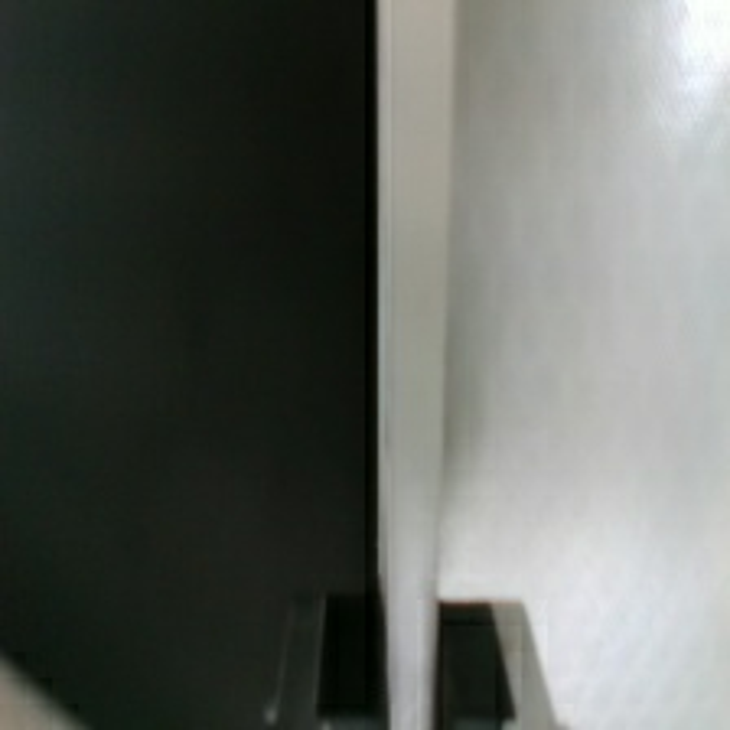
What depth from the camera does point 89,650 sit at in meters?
0.134

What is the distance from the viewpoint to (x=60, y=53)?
100 mm

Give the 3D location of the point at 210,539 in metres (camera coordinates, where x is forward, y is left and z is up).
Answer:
(0.124, 0.038, -0.024)

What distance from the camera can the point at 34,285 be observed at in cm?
11.2

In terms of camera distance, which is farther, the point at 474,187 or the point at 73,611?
the point at 73,611

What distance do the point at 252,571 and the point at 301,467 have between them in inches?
0.83

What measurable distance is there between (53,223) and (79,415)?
0.026 meters

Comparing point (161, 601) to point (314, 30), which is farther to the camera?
point (161, 601)

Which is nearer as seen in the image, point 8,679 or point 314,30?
point 314,30

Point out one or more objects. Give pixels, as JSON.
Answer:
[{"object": "thin rim wall", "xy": [415, 294]}]

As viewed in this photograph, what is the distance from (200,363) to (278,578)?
3.5cm

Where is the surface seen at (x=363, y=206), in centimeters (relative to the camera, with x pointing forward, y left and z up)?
(10.3, 0.1, 1.7)

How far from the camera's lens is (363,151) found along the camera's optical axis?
0.101m

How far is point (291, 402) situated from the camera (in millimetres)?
114

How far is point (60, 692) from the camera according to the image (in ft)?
0.453

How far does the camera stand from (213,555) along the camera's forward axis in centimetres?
12.5

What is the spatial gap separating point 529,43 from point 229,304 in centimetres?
6.8

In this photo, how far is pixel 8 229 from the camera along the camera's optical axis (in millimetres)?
110
